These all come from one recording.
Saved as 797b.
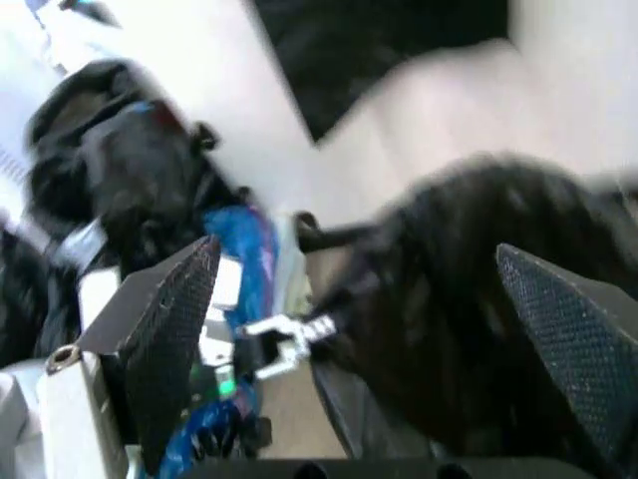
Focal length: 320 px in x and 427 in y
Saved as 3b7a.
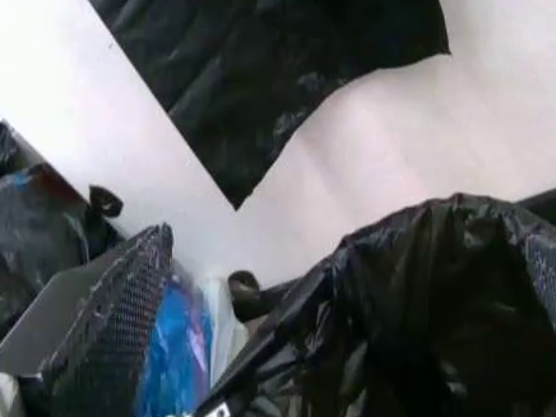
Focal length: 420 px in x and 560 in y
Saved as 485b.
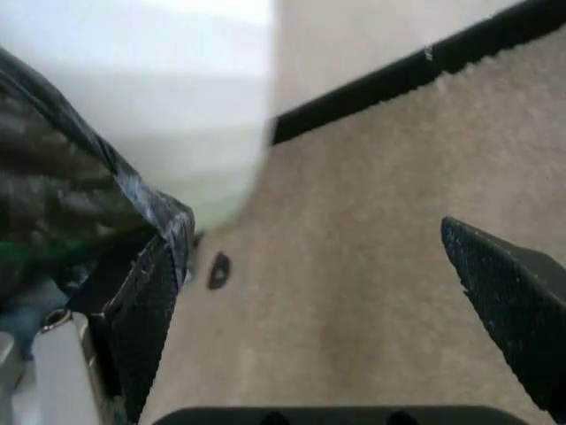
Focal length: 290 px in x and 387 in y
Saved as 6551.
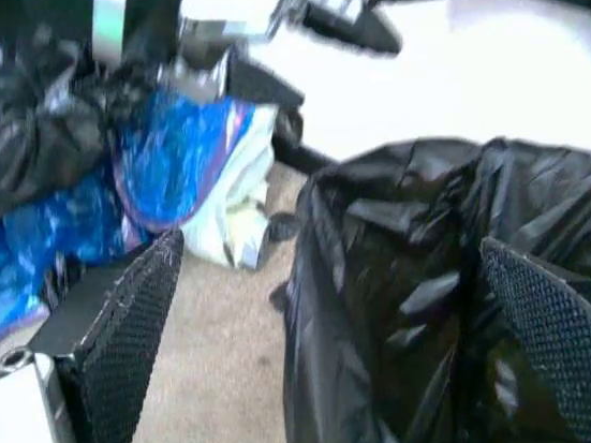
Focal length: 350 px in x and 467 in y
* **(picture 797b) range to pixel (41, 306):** 76.4 cm
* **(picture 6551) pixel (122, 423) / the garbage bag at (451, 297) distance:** 25.4 cm
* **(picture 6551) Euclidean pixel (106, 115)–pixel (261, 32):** 45.2 cm
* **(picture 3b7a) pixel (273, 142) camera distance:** 51.4 cm
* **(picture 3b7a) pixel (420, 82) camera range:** 50.6 cm
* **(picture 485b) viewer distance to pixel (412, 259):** 39.7 cm
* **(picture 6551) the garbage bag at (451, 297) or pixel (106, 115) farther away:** Pixel (106, 115)
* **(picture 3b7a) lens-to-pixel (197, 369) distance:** 71.6 cm
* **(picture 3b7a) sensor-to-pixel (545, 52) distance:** 44.5 cm
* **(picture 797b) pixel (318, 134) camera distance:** 47.7 cm
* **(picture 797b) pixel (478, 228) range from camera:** 34.2 cm
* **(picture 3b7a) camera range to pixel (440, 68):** 48.9 cm
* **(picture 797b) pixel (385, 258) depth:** 35.0 cm
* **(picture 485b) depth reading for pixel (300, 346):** 44.9 cm
